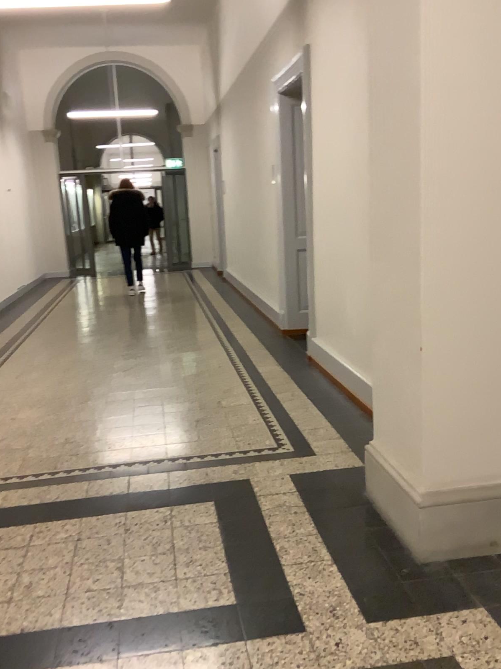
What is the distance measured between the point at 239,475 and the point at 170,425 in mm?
917

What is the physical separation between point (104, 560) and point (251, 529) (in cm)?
62

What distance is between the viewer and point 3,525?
298 cm

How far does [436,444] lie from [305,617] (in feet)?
2.56

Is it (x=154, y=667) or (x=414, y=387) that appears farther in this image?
(x=414, y=387)

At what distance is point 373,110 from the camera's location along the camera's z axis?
2.60 m

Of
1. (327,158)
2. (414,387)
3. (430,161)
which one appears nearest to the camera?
(430,161)

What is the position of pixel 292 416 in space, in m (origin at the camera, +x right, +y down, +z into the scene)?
(0.26, 0.51, 4.21)

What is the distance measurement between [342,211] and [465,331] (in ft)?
7.70

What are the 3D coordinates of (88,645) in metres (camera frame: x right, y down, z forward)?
(-0.52, 1.00, 2.15)

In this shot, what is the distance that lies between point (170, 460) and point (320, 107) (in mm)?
2715

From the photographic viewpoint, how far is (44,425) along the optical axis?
4.26 m

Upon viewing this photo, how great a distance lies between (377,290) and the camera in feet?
9.20

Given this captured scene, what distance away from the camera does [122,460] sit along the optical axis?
3654 millimetres

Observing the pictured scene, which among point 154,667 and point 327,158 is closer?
point 154,667

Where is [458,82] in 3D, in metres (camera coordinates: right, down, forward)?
(0.71, -0.85, 2.25)

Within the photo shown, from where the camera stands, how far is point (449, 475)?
8.32 feet

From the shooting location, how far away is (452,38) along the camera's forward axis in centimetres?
222

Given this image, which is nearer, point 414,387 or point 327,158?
point 414,387

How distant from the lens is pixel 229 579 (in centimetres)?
248

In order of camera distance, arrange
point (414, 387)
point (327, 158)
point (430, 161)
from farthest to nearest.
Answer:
1. point (327, 158)
2. point (414, 387)
3. point (430, 161)

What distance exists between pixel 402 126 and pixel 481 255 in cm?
56

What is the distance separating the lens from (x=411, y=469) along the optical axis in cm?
261
